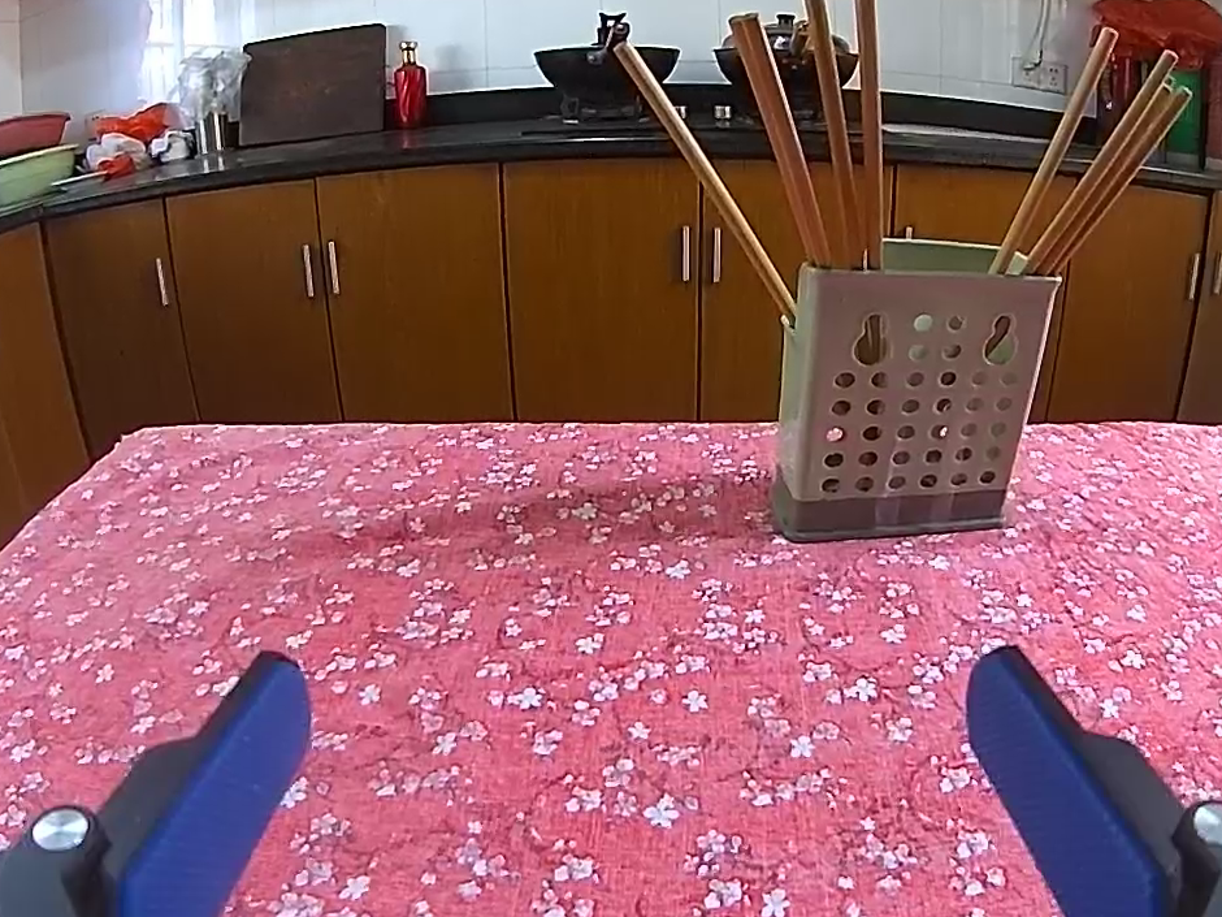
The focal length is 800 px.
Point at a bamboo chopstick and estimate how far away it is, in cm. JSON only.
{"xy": [1010, 245], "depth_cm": 34.8}
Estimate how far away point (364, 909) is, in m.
0.20
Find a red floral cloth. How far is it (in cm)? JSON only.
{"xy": [642, 913], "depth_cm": 21.0}
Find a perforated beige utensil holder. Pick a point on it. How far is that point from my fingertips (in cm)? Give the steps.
Where the fingertips would meet: pixel (640, 648), depth ≈ 13.1 cm
Perforated beige utensil holder: pixel (909, 368), depth ≈ 36.8 cm
Ahead = object depth - fingertip depth = 36.8 - 13.1 = 23.7 cm
Right of the fingertips ≈ 12.9 cm
Down from the fingertips ≈ -6.9 cm
Straight-line distance = √(ahead² + right² + down²) = √(23.7² + 12.9² + (-6.9)²) = 27.9 cm
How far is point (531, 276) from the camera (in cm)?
153.6
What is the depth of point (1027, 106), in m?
1.90
